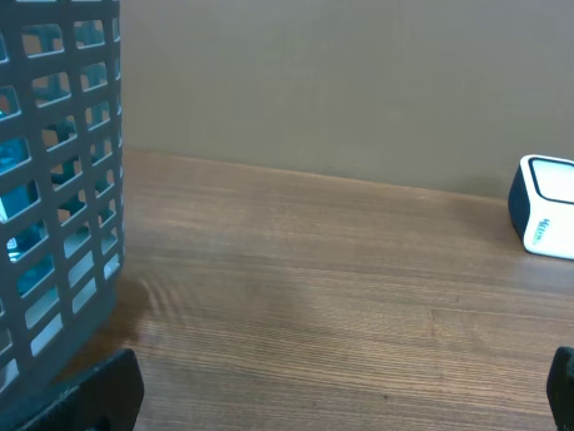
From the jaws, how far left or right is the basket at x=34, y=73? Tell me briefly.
Just about 14.6 centimeters left.
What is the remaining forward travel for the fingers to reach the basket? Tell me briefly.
13.0 centimeters more.
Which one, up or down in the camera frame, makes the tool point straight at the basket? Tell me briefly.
Up, in the image.
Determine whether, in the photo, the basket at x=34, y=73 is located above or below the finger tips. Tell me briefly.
In the photo, the basket at x=34, y=73 is above the finger tips.
